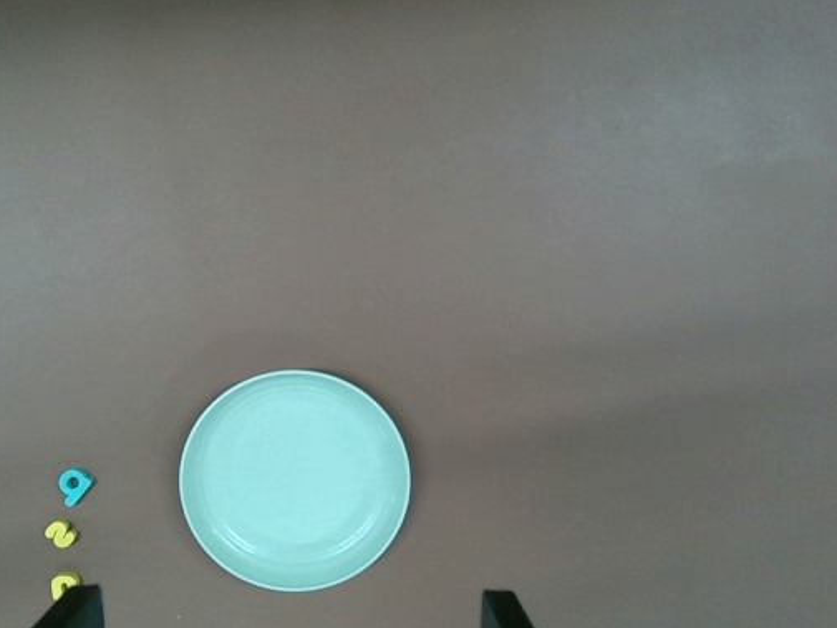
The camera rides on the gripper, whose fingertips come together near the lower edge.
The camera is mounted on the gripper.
The side-to-side move that centers the gripper on the mint-green plate at pixel column 294, row 479 is 2.6 cm to the left.
Seen from the camera, the mint-green plate at pixel column 294, row 479 lies at a depth of 57.2 cm.
